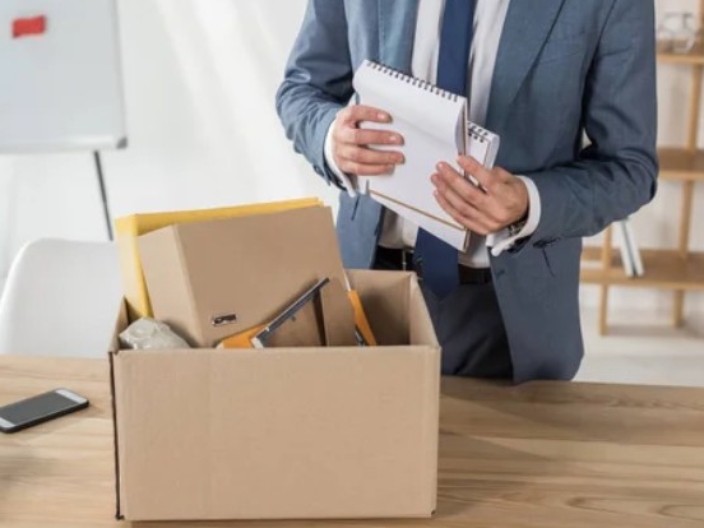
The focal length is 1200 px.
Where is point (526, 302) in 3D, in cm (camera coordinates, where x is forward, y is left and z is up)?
(184, -27, -6)

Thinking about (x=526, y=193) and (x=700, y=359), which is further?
(x=700, y=359)

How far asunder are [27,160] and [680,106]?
91.0 inches

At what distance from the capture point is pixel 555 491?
1.37 metres

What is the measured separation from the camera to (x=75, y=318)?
6.92 ft

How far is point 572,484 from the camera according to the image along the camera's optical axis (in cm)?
139

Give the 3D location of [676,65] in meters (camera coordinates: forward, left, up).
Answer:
(4.05, -1.10, 0.67)

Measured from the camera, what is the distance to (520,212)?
5.35 feet

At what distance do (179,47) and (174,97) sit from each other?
18 centimetres

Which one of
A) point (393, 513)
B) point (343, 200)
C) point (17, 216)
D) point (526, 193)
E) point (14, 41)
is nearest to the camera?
point (393, 513)

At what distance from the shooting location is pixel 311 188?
427 centimetres

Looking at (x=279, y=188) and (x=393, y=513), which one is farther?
(x=279, y=188)

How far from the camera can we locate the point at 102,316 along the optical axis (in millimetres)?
2119

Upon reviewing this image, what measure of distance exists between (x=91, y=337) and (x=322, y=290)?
0.83 metres

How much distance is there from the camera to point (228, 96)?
425 cm

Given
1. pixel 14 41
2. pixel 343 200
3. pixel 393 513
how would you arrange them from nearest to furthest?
pixel 393 513 < pixel 343 200 < pixel 14 41

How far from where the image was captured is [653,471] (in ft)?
4.66

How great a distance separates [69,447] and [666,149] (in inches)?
120

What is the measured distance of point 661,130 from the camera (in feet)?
13.5

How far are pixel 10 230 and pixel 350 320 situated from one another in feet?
10.8

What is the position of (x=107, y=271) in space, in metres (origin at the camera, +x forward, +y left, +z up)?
(2.16, 0.44, -0.01)

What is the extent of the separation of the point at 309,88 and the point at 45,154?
2.55m
